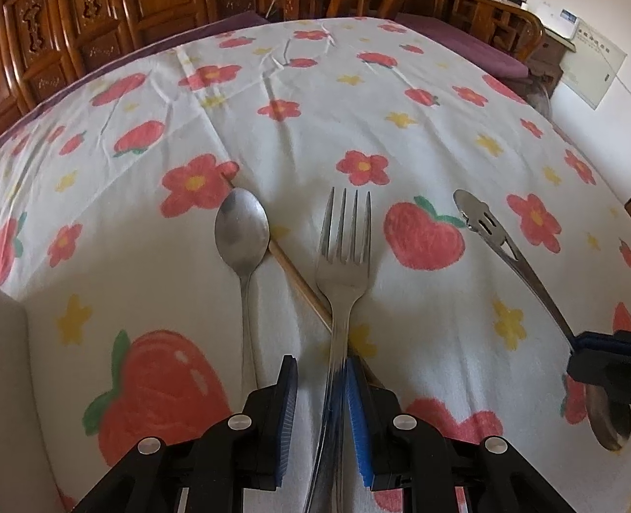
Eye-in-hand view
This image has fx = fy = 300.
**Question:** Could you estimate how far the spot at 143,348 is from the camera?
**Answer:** 126 mm

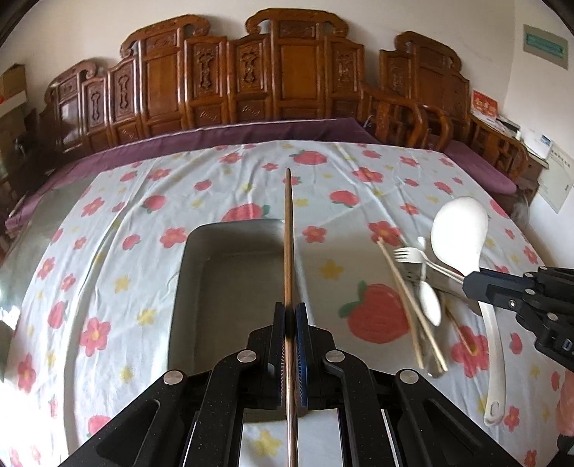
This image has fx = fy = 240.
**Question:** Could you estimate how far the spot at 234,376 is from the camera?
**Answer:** 67 mm

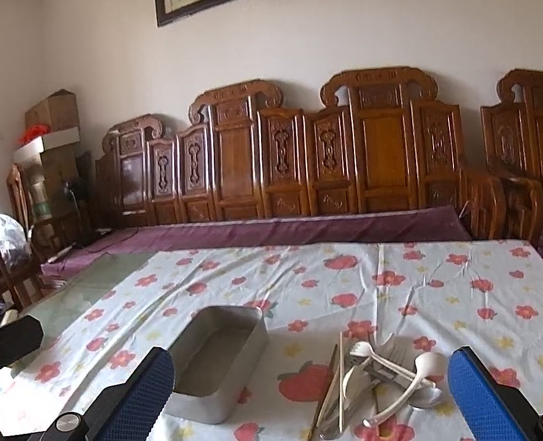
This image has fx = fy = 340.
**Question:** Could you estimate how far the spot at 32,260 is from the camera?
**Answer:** 1624 mm

